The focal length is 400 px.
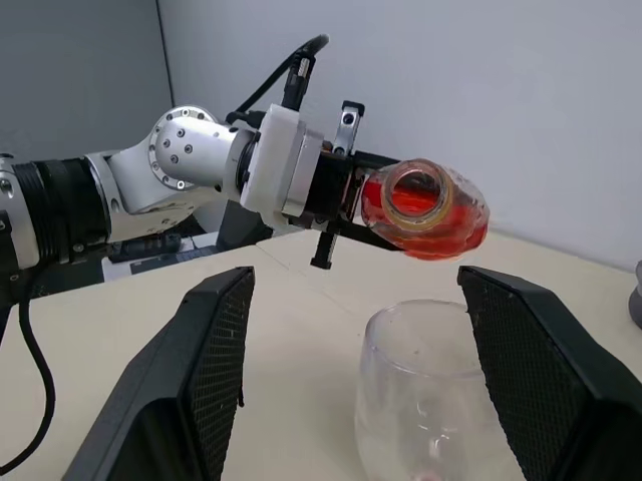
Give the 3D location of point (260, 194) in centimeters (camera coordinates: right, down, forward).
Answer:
(-3.1, -2.6, 21.4)

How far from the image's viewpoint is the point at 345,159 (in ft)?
0.72

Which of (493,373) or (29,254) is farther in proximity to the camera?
(29,254)

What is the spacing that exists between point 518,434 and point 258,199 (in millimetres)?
170

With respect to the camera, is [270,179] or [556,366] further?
[270,179]

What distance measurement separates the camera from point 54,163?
23.5cm

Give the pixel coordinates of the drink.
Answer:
[433, 221]

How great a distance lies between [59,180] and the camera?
230 millimetres

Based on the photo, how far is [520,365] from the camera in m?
0.07

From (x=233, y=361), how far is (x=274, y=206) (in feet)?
0.48

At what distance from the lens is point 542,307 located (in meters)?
0.07

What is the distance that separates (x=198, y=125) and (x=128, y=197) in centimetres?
6.6

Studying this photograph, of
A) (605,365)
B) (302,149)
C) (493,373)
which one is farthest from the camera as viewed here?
(302,149)

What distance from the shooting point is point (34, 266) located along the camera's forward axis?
9.02 inches

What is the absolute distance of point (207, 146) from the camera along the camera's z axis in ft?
0.79

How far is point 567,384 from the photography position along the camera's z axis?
61mm

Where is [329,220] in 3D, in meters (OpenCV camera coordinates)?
(0.007, -0.012, 0.236)

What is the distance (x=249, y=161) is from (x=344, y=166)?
0.191 ft
